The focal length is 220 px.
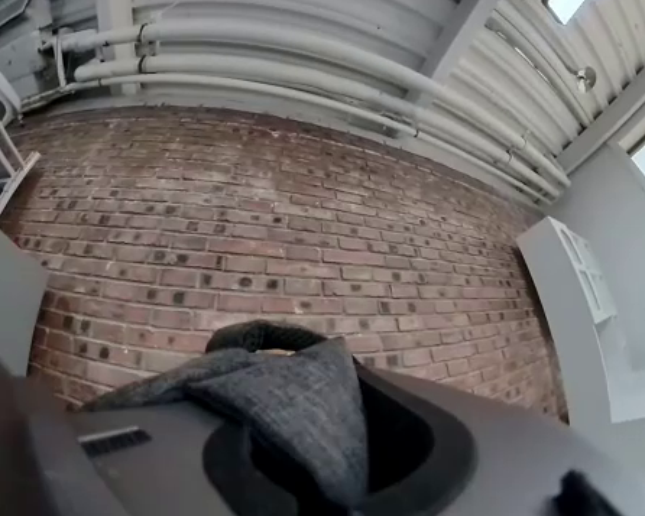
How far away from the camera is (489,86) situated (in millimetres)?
1072

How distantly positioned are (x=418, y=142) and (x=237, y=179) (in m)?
1.22

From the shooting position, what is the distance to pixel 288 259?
0.70 m

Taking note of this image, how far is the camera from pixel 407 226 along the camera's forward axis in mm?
920

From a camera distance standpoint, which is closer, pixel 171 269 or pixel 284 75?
pixel 171 269

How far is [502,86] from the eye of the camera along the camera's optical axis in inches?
41.20

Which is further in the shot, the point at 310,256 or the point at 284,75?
the point at 284,75

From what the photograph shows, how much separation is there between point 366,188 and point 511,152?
136.7 cm

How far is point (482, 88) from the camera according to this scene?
1.10 meters

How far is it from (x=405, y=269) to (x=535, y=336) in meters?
0.91

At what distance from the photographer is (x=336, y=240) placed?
780 mm

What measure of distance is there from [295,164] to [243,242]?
1.505ft

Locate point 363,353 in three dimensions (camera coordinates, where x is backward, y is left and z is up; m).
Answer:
(-0.608, -0.120, -0.286)

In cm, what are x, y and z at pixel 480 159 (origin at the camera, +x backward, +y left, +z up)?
(-131.5, -117.5, 75.6)

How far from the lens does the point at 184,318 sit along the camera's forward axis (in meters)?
0.54

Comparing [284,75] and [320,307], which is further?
[284,75]

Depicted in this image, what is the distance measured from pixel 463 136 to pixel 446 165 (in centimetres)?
28.8

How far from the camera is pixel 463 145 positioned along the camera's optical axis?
1.22 meters

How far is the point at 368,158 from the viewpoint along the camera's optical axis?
1.11 meters

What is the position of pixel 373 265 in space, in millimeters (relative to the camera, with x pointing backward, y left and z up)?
(-771, -186, -26)

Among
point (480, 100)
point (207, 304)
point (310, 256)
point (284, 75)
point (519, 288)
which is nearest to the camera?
point (207, 304)

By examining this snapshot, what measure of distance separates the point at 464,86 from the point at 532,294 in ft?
4.92

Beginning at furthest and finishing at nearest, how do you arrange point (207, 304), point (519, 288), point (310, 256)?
1. point (519, 288)
2. point (310, 256)
3. point (207, 304)
